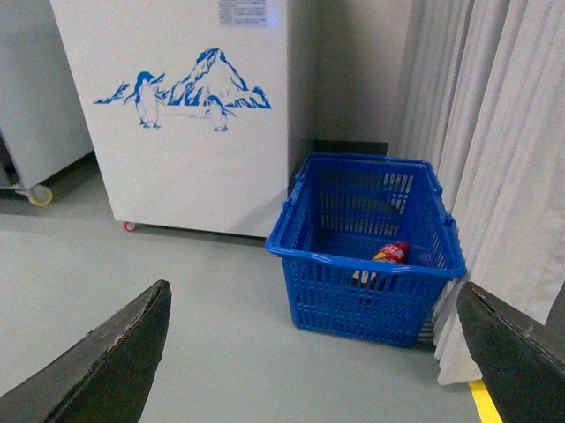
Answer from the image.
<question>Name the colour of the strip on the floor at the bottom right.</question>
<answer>Yellow</answer>
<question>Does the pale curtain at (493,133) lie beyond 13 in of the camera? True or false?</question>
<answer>True.</answer>
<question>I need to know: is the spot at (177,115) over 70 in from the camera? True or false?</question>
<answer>False.</answer>
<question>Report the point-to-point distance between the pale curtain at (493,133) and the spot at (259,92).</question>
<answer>17.4 in.</answer>
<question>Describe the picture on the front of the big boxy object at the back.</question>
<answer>It shows penguins in front of snowy mountain peaks.</answer>
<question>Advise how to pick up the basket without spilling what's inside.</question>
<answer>Grip it firmly by the rim and lift it slowly, keeping it level.</answer>
